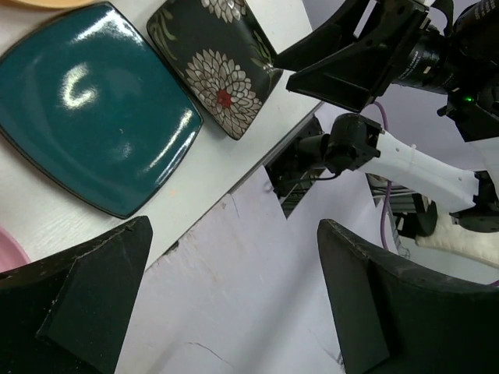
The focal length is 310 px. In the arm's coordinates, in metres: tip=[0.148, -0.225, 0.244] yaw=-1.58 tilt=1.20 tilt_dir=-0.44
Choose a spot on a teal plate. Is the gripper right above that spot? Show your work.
Teal plate: pixel (86, 109)
Spot straight below the gripper: (70, 225)
Offset right in the image ≈ 0.001 m
Offset up in the image ≈ 0.117 m
Image right, in the arm's axes = (cos(yaw), sin(yaw)) = (cos(-1.58), sin(-1.58)) = (-0.009, -1.000)
Image up, in the arm's axes = (-sin(yaw), cos(yaw)) = (1.000, -0.009)
Move = offset right · image right + offset up · image up = 0.001 · (-0.009, -1.000) + 0.117 · (1.000, -0.009) = (0.117, -0.002) m
New position = tip + move = (0.148, -0.225) + (0.117, -0.002) = (0.265, -0.227) m
Length of the move = √(0.117² + (-0.002)²) = 0.117 m
Lined up (within 0.02 m)? 0.117 ≥ 0.02, so no
